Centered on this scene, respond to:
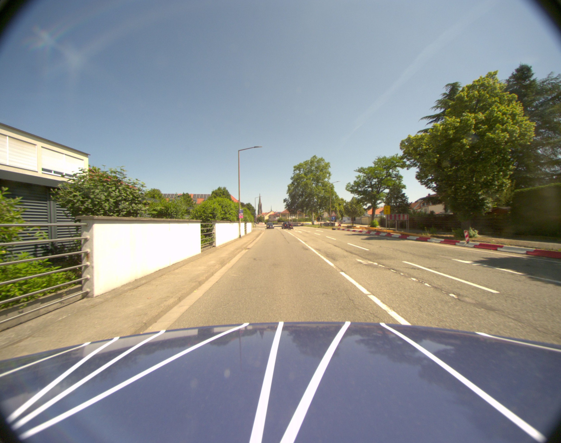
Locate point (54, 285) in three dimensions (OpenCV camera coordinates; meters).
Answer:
(-4.03, 1.10, 3.49)

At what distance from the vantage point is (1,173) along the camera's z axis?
14.7 metres

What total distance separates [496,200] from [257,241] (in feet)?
69.2

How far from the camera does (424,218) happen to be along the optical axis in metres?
26.8

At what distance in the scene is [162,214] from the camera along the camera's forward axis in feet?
23.8

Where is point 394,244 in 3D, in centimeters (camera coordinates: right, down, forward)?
(704, 127, 1227)

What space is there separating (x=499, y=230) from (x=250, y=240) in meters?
20.8

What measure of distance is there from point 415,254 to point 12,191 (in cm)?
1294

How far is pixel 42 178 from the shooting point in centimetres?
1723

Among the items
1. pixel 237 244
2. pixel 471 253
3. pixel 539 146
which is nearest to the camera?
pixel 471 253

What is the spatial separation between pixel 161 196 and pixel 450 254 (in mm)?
80995

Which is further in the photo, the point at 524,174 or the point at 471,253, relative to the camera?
the point at 524,174

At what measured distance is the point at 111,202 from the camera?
475 centimetres

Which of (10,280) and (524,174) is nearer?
(10,280)

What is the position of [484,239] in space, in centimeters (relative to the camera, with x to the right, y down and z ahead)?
(1378, 109, 1336)

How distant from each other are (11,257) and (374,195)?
132ft

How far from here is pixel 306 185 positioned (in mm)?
58494

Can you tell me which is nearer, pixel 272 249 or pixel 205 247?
pixel 205 247

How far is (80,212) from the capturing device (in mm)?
4336

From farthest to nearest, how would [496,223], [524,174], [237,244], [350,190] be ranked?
[350,190]
[524,174]
[496,223]
[237,244]

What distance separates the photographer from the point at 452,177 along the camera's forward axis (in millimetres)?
15173

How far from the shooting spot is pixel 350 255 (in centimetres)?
914

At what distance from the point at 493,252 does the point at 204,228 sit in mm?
14124
